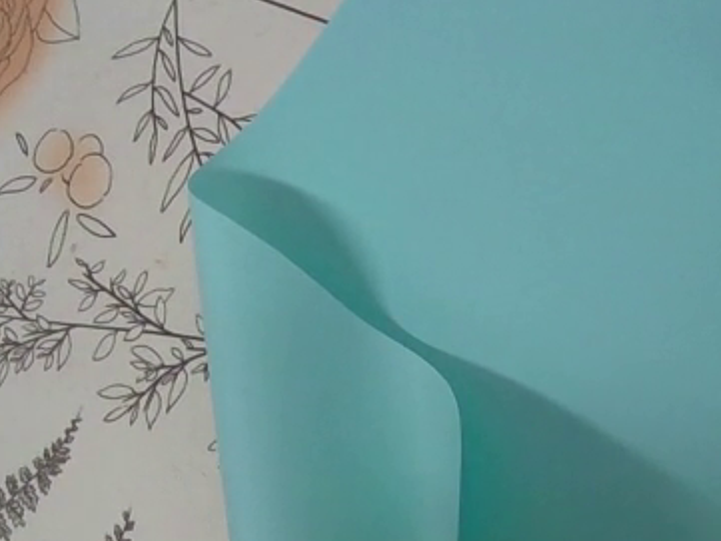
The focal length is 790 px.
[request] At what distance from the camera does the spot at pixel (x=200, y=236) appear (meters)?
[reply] 0.121 m.
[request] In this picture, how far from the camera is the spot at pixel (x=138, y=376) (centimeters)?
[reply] 12.3 cm.
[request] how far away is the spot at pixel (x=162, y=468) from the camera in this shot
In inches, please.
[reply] 4.6 in.
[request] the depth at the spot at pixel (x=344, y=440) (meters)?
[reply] 0.101 m.
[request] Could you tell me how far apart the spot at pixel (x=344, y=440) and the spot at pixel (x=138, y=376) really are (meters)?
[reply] 0.038 m.
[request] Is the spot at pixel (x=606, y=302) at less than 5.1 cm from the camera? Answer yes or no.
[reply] No.
